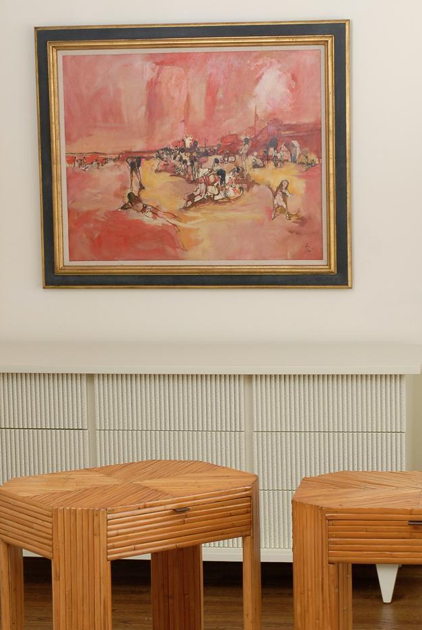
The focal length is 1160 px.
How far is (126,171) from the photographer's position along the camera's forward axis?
420 centimetres

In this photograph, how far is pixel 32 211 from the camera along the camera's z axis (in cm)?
428

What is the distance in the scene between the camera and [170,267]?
4192mm

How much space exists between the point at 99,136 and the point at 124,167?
140 millimetres

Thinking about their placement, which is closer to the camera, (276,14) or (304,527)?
(304,527)

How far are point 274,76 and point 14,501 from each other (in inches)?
80.5

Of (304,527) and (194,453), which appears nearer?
(304,527)

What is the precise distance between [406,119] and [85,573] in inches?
87.6

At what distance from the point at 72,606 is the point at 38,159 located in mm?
2195

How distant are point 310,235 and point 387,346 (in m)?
0.48

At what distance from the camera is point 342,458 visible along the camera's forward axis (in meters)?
3.63

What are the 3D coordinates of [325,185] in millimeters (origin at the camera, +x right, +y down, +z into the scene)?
(401, -453, 4069)

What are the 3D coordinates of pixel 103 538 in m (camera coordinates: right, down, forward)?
(-0.22, 0.47, 2.41)

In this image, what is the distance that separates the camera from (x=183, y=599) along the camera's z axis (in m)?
2.89

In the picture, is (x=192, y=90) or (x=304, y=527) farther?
(x=192, y=90)

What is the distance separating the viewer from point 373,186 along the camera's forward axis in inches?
160

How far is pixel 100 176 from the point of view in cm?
422

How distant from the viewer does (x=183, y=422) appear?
372 centimetres

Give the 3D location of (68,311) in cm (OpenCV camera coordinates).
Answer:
(-52, -1, 428)

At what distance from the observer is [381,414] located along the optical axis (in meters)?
3.60

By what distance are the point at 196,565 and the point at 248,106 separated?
1.83 m
